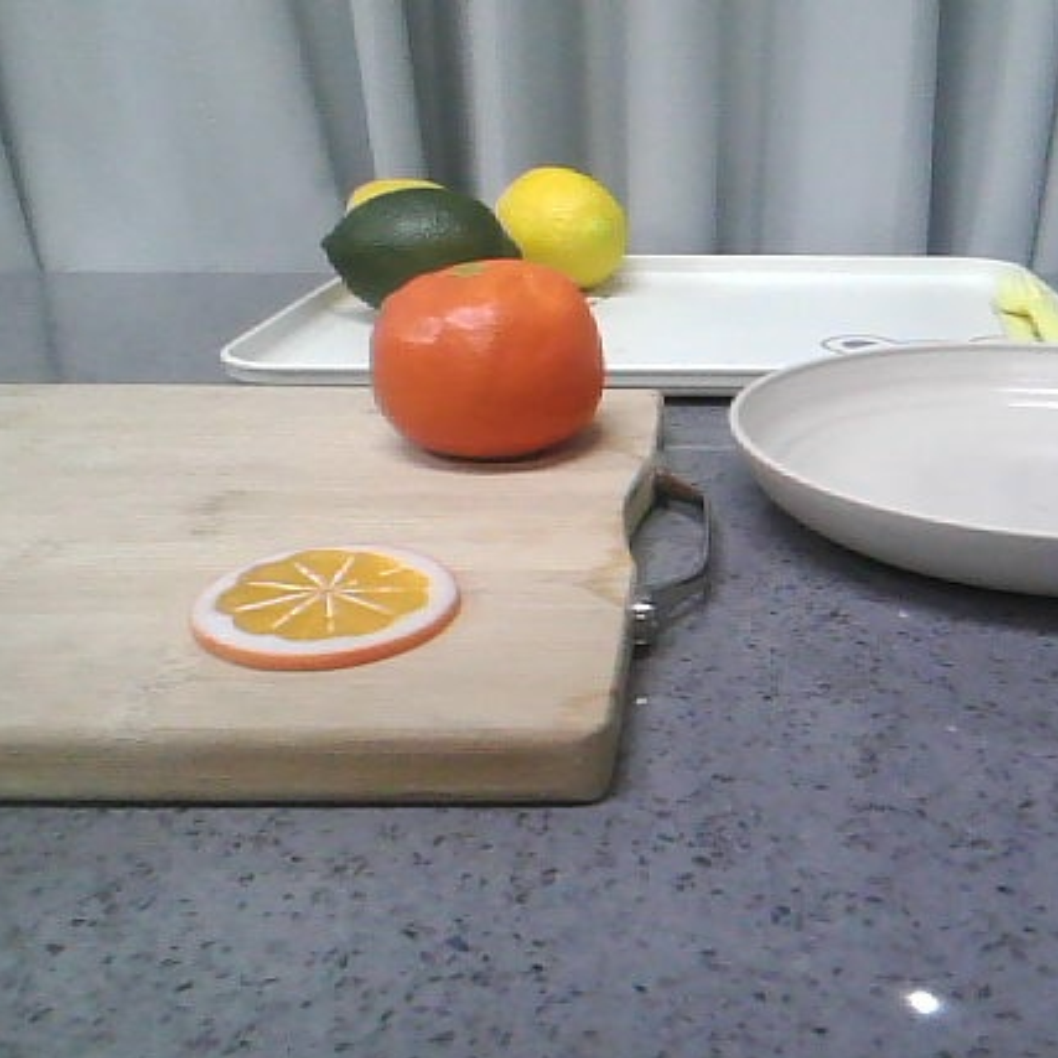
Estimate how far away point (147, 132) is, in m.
0.733
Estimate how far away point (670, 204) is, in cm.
74.0
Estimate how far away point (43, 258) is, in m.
0.751
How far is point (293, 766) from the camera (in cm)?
23.2
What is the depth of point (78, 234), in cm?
75.2
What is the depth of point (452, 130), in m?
0.818
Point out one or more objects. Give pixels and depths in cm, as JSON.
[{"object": "orange toy mandarin", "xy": [476, 358], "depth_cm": 34.3}, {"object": "metal cutting board handle", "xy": [655, 486], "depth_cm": 37.8}, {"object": "grey curtain", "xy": [58, 137], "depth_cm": 74.1}]
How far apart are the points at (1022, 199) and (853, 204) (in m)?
0.103
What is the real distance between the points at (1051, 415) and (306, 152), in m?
0.503
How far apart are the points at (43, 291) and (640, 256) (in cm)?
37.0
